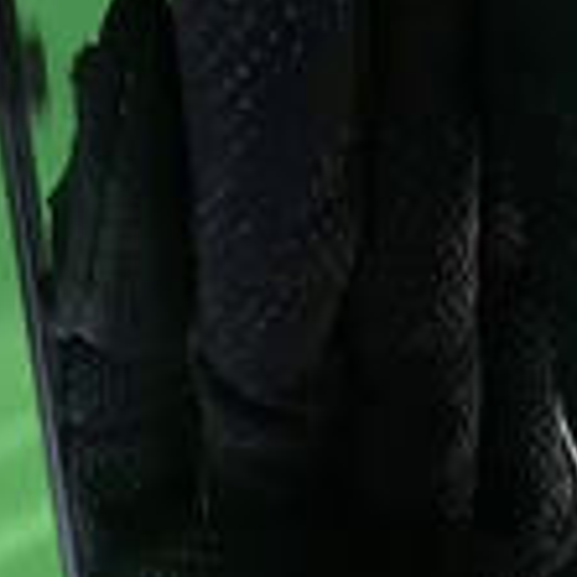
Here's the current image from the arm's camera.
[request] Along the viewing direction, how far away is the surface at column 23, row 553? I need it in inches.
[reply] Depth: 47.7 inches.
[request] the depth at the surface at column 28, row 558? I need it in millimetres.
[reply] About 1217 millimetres.
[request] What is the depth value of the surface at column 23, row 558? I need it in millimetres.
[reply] 1213 millimetres or so.
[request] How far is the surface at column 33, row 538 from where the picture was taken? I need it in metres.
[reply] Somewhere near 1.214 metres.
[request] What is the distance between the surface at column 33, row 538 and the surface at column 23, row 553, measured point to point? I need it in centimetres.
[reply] Roughly 2.5 centimetres.
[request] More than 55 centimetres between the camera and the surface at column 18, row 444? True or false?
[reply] True.
